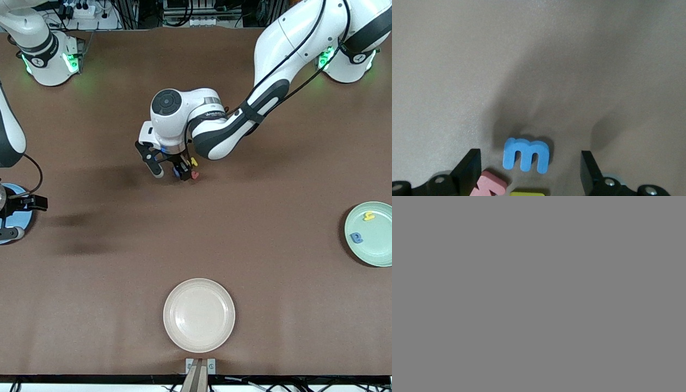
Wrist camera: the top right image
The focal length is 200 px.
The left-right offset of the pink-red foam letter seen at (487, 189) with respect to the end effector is 3.5cm to the left.
